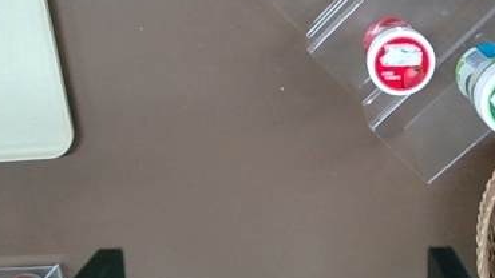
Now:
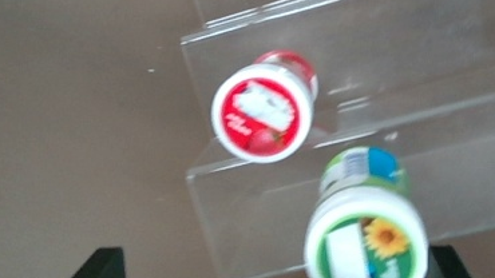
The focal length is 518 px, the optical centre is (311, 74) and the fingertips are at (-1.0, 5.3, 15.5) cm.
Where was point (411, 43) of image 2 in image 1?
out of view
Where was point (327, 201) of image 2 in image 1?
[477, 84]
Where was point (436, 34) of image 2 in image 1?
out of view
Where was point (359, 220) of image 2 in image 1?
out of view
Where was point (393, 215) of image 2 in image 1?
out of view
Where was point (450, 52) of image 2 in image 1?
out of view
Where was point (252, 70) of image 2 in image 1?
[380, 38]
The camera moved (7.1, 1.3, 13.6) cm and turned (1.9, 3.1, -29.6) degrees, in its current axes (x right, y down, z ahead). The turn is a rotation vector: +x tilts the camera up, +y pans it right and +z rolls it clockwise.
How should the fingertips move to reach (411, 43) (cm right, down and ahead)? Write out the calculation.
In image 1: out of view, so can't triangulate
Estimated depth ≈ 36.1 cm
Right of the camera = (x - centre x) * depth / focal length = (411 - 311) * 36.1 / 518 = 7.0 cm
Down from the camera = (y - centre y) * depth / focal length = (43 - 74) * 36.1 / 518 = -2.2 cm
Offset = (right, down, depth) - fingertips = (7.0, -2.2, 36.1) - (-1.0, 5.3, 15.5) = (8.0, -7.5, 20.6) cm
Would the fingertips close on that exact spot? no
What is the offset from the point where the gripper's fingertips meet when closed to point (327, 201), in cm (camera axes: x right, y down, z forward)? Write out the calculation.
In image 1: (477, 84)
Lens distortion: small
With the camera's turn undone = (477, 84) rotated by (-1.9, -3.1, 29.6) degrees = (418, 173)
Parallax in x = 418 - 327 = 91 px
Pixels from centre = 418 - 311 = 107 px
Depth = (focal length * move right - pixels from centre * move ahead) / parallax = (518 * 7.1 - 107 * 13.6) / 91 = (3677.8 - 1455.2) / 91 = 2222.6 / 91 = 24.4 cm
Right of the camera = (x - centre x) * depth / focal length = (327 - 311) * 24.4 / 518 = 0.8 cm
Down from the camera = (y - centre y) * depth / focal length = (201 - 74) * 24.4 / 518 = 6.0 cm
Offset = (right, down, depth) - fingertips = (0.8, 6.0, 24.4) - (-1.0, 5.3, 15.5) = (1.8, 0.7, 8.9) cm
Would the fingertips close on that exact spot? no
